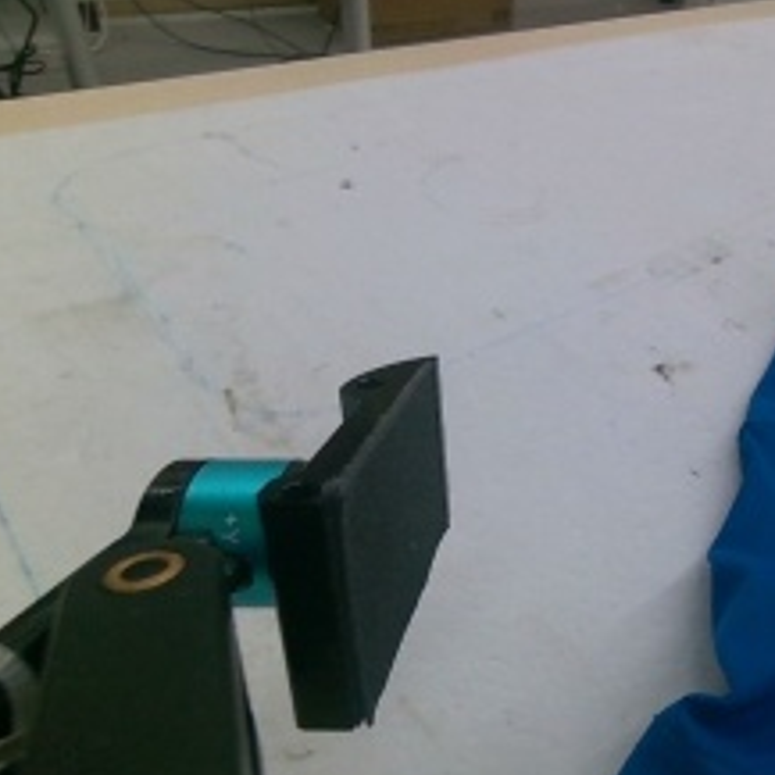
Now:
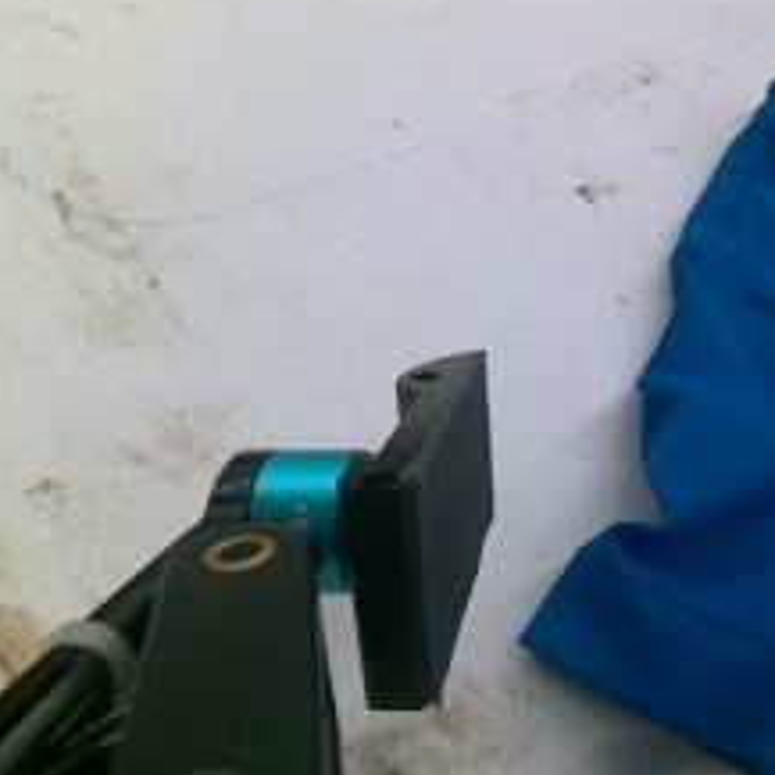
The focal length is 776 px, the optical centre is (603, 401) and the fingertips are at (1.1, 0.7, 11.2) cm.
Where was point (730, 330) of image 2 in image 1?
out of view
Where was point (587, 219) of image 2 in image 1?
[663, 396]
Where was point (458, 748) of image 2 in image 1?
out of view
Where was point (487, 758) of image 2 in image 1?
out of view
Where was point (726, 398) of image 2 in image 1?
out of view
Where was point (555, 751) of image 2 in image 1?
out of view
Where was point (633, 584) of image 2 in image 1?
[704, 752]
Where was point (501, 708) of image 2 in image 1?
out of view
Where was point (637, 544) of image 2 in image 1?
[707, 714]
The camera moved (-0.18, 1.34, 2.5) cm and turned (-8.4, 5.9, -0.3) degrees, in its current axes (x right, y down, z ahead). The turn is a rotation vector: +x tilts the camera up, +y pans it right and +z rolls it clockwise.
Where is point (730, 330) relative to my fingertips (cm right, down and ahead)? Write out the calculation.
Same point in image 1: out of view, so can't triangulate
Depth ~ 19.0 cm
Right of the camera = (x - centre x) * depth / focal length = (730 - 603) * 19.0 / 776 = 3.1 cm
Down from the camera = (y - centre y) * depth / focal length = (330 - 401) * 19.0 / 776 = -1.7 cm
From the fingertips = (right, down, depth) - fingertips = (3.1, -1.7, 19.0) - (1.1, 0.7, 11.2) = (2.0, -2.4, 7.8) cm
If I closed now, would that point be between the fingertips? no
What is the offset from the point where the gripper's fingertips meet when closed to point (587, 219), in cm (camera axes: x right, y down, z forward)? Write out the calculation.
Same point in image 1: (663, 396)
Lens distortion: small
Corrected for the turn = (663, 396) rotated by (8.4, -5.9, 0.3) degrees = (583, 281)
Disparity in y = 281 - 219 = 62 px
Pixels from centre = 281 - 401 = -120 px
Depth = (focal length * move down - pixels from centre * move ahead) / disparity = (776 * 1.34 - (-120) * 2.5) / 62 = (1039.84 - (-300)) / 62 = 1339.84 / 62 = 21.6 cm
Right of the camera = (x - centre x) * depth / focal length = (587 - 603) * 21.6 / 776 = -0.4 cm
Down from the camera = (y - centre y) * depth / focal length = (219 - 401) * 21.6 / 776 = -5.1 cm
From the fingertips = (right, down, depth) - fingertips = (-0.4, -5.1, 21.6) - (1.1, 0.7, 11.2) = (-1.5, -5.8, 10.4) cm
If I closed now, would that point be between the fingertips? no
